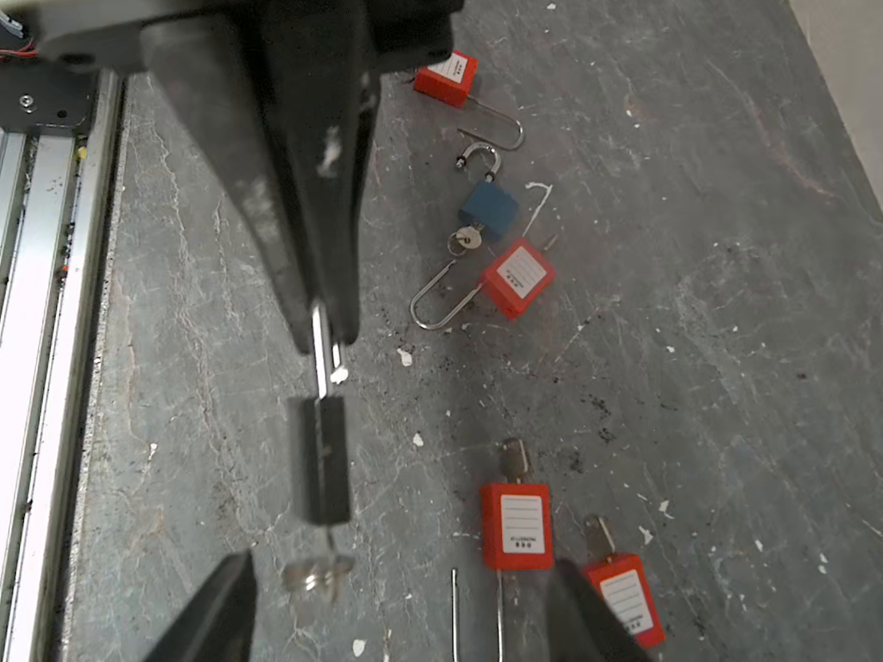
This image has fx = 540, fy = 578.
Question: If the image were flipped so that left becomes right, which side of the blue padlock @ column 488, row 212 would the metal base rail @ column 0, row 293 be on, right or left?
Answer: Right.

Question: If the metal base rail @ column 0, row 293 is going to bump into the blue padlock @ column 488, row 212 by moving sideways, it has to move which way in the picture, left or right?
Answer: Right.

